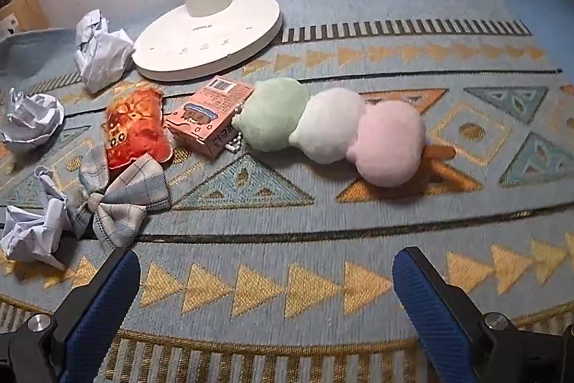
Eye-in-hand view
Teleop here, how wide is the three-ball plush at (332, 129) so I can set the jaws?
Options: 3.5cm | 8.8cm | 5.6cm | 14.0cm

3.5cm

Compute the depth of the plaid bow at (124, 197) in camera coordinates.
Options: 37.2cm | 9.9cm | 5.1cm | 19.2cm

19.2cm

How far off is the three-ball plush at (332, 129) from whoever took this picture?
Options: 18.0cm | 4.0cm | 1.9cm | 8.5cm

18.0cm

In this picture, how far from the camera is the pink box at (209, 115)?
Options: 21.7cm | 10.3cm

21.7cm

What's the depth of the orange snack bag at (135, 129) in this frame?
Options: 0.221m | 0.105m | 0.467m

0.221m

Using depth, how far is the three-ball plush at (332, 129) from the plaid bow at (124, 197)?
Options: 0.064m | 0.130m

0.130m

